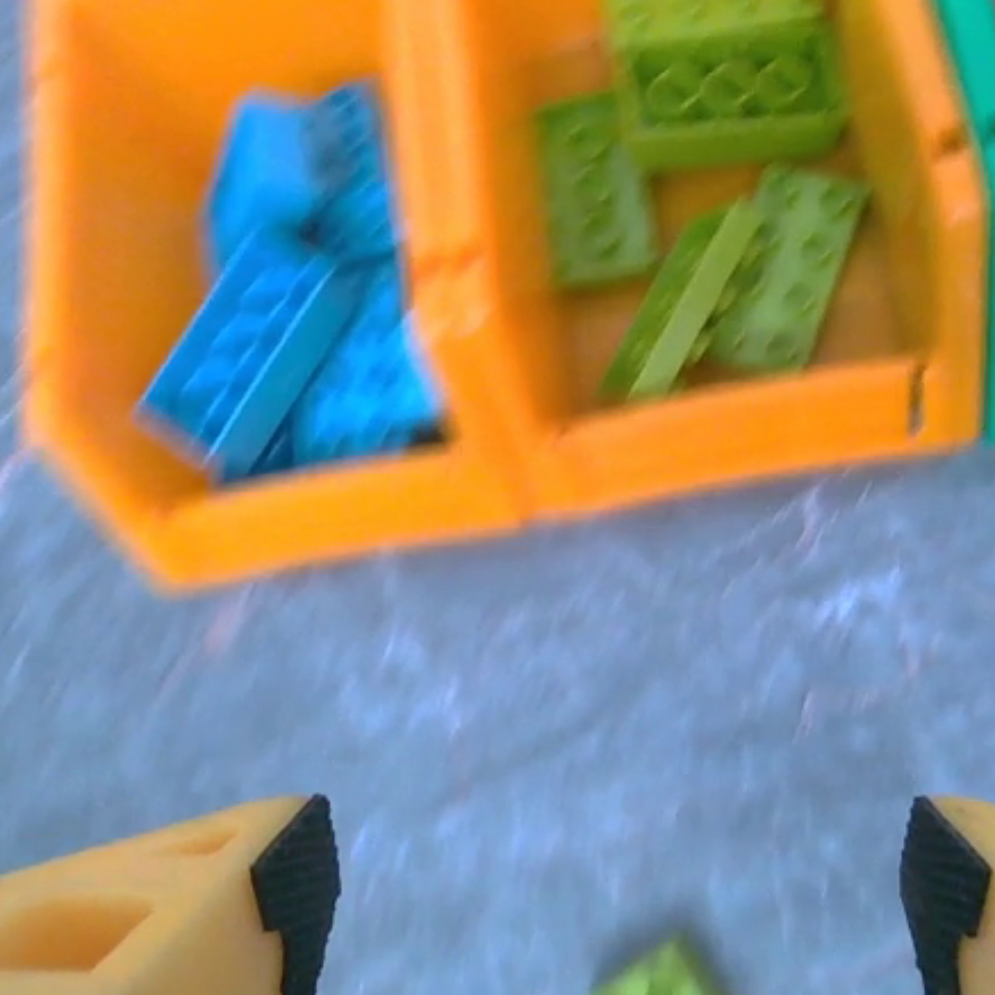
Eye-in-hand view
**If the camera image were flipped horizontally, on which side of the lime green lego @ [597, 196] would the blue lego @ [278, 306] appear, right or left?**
Right.

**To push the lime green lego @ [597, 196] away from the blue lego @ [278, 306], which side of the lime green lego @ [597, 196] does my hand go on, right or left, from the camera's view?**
Left.

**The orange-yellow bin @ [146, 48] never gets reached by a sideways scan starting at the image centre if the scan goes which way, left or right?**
Right.

